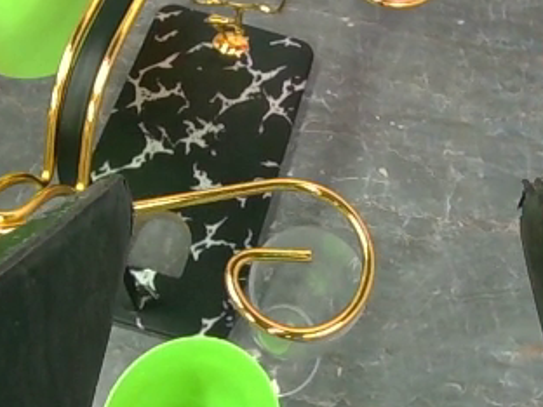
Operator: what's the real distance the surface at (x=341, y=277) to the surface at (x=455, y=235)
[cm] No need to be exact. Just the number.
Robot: 10
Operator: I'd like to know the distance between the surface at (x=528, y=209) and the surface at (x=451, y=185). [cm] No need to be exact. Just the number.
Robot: 42
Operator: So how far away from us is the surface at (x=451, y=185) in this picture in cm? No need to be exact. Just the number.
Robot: 56
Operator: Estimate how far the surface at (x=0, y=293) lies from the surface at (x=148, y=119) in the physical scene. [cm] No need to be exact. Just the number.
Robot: 45
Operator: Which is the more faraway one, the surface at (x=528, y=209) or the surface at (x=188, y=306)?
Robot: surface at (x=188, y=306)
